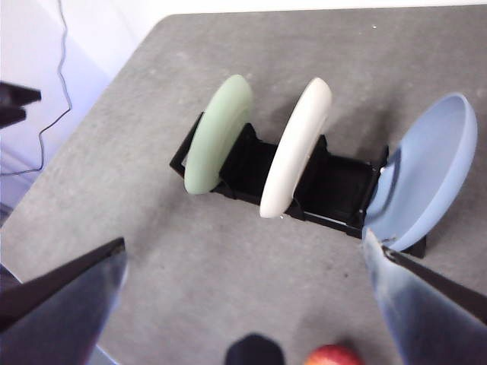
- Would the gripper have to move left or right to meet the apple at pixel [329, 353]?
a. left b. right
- b.
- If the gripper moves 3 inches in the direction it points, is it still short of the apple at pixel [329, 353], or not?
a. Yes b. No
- a.
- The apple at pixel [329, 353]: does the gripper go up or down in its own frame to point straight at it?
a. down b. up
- a.
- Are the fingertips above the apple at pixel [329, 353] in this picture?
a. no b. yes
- b.
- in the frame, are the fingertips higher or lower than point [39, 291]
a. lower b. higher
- b.
